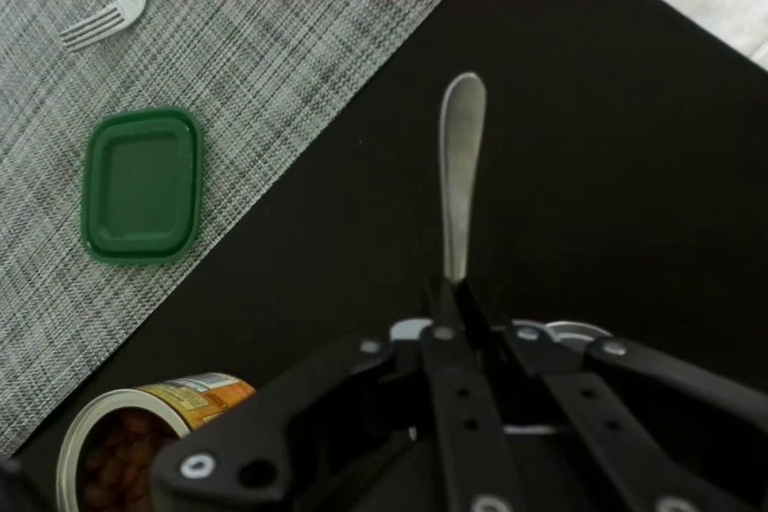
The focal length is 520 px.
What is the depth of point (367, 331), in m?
0.25
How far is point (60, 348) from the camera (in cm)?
33.4
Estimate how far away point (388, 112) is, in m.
0.26
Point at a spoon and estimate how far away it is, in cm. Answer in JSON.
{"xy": [462, 156], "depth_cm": 16.8}
